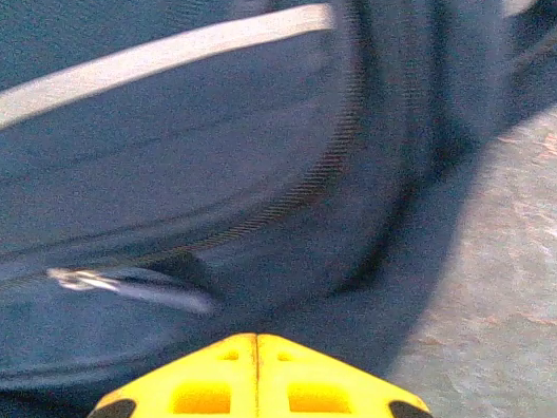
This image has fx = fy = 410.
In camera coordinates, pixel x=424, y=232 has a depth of 0.16 m.
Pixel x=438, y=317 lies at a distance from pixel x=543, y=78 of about 0.11 m.
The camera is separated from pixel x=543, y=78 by 0.17 m.
